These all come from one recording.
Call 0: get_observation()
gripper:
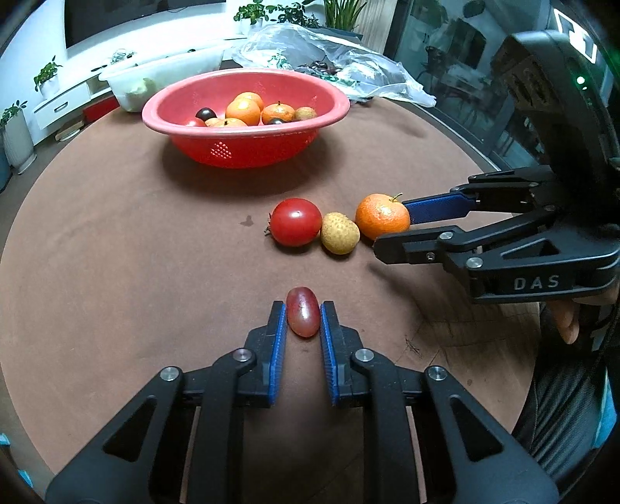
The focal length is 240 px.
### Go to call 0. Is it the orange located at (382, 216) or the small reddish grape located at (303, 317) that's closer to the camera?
The small reddish grape, I think.

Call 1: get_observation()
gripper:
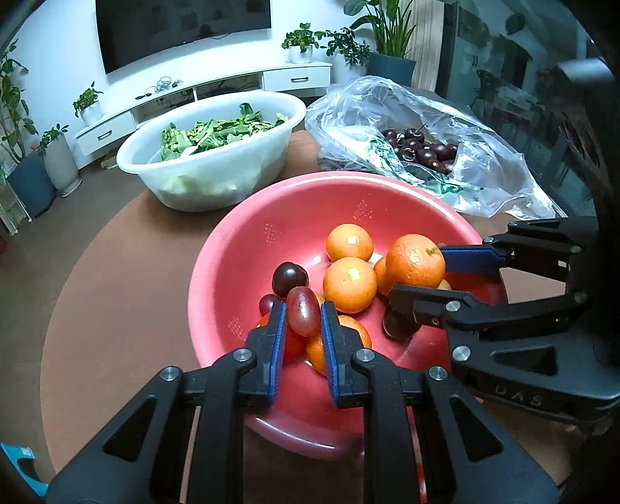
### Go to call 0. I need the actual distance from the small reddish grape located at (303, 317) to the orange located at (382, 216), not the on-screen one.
My estimate is 8.2cm.

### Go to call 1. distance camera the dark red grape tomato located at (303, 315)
It's about 11.5cm away.

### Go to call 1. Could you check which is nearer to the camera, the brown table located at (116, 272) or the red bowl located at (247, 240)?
the red bowl

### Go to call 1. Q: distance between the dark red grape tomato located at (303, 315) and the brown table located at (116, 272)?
About 21.5cm, straight-line.

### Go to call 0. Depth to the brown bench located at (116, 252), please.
Estimated at 13.6cm.

